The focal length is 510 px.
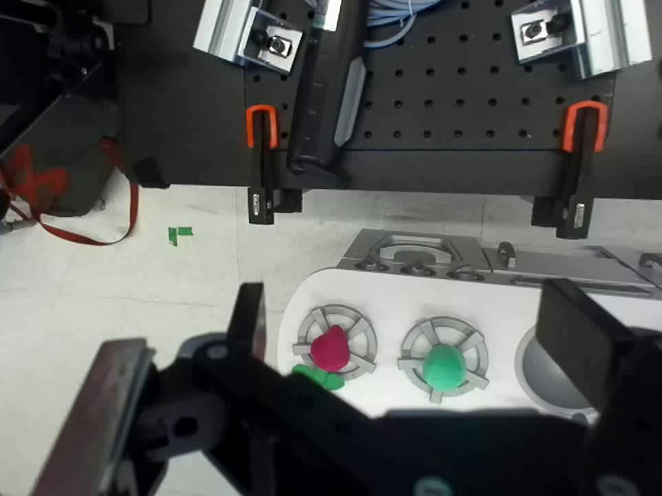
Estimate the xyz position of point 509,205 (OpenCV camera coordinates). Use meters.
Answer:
(0.418, -0.099, 1.199)

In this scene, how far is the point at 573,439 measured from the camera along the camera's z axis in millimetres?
90

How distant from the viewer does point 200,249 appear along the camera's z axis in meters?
1.390

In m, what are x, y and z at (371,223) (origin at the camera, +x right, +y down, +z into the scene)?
(0.101, -0.062, 1.282)

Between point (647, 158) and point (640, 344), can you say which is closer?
point (640, 344)

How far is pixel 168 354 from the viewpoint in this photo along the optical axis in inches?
58.31

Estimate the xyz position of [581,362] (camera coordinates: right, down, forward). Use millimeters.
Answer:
(68, 31, 139)

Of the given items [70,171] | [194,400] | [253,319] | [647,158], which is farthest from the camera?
[70,171]

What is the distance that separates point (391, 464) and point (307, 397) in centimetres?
2.3

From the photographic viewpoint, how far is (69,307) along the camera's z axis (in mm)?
1511

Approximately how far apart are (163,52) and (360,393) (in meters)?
0.606

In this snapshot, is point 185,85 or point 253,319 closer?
point 253,319

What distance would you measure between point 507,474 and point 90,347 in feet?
5.430

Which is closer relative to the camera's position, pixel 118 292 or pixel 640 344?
pixel 640 344

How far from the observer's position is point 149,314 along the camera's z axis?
1.464m

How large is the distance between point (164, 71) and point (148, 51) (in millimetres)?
32

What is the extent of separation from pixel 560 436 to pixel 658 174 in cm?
57.6

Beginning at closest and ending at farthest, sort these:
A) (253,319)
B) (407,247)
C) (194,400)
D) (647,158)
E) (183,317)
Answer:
(194,400), (253,319), (647,158), (407,247), (183,317)

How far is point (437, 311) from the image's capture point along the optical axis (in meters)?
0.808

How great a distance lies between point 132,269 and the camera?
144.3cm

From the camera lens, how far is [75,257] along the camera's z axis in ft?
4.815

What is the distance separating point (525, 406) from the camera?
31.99 inches

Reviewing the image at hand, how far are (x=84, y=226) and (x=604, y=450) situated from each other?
5.102 ft
